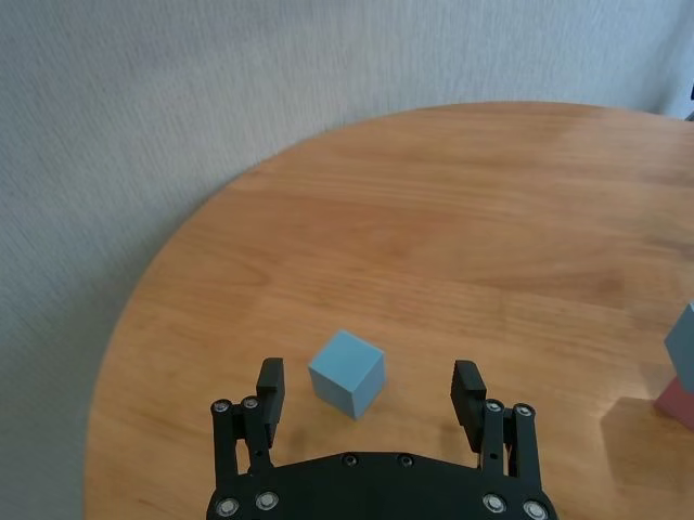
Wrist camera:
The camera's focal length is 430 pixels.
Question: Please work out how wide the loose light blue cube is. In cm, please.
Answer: 4 centimeters

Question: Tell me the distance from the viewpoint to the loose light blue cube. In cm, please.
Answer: 22 centimeters

